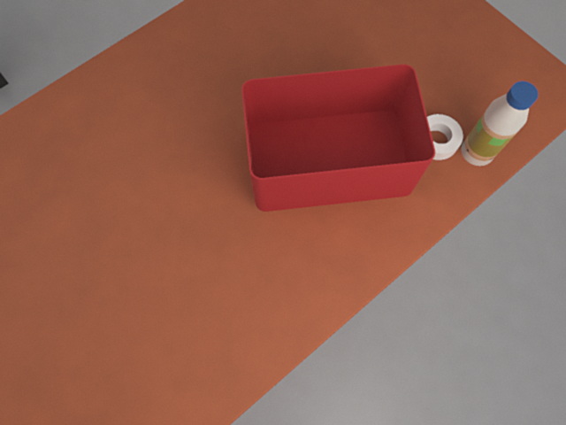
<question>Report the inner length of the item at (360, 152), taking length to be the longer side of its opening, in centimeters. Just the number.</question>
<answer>21</answer>
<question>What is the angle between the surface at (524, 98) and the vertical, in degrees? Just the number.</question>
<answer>88</answer>
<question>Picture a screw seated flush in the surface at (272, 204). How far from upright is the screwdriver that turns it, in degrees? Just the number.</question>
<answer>90</answer>
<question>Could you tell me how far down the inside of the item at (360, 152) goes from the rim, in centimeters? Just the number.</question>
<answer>10</answer>
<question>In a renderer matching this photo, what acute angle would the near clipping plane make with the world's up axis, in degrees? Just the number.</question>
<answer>70</answer>
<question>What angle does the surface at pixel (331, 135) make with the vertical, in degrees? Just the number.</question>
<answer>90</answer>
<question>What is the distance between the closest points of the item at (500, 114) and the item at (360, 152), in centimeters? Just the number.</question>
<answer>8</answer>
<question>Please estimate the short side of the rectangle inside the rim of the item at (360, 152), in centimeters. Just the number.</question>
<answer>13</answer>
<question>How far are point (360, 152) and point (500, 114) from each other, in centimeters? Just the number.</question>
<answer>18</answer>
